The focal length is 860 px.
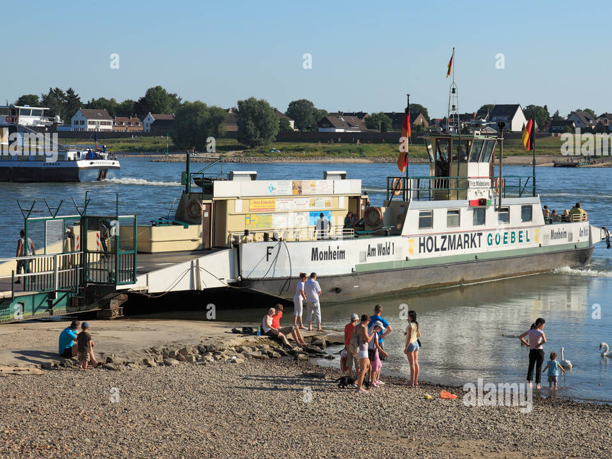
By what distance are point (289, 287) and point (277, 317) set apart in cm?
515

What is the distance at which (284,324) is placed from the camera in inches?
1002

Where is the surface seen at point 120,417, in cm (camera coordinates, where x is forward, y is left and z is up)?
(1374, 298, -302)

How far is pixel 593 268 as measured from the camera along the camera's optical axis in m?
41.4

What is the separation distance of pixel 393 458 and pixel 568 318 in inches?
690

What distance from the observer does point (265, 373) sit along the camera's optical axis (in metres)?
18.3

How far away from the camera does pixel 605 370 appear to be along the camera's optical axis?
20.6m

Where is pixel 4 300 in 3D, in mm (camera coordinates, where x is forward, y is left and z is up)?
(21503, 7530, -1783)

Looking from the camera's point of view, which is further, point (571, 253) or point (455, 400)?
point (571, 253)

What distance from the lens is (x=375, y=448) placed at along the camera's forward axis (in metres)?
13.0

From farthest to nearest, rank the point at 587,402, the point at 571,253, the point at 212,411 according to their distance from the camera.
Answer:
the point at 571,253 > the point at 587,402 > the point at 212,411

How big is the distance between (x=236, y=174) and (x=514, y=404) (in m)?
15.1

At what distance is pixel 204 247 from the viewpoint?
2871 cm

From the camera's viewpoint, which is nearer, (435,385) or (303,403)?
(303,403)

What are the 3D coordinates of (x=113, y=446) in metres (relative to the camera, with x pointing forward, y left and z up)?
(12.20, 2.74, -3.10)

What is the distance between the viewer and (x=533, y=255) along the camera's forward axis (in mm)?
36334

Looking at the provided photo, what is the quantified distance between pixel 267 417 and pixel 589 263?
30.7m

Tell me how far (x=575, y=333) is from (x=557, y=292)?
8.73 m

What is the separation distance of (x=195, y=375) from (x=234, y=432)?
425 cm

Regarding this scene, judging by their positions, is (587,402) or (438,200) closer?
(587,402)

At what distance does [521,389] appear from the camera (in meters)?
18.1

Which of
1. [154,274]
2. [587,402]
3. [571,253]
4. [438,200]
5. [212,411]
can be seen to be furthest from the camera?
[571,253]

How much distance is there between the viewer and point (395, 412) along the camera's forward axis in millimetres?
15300
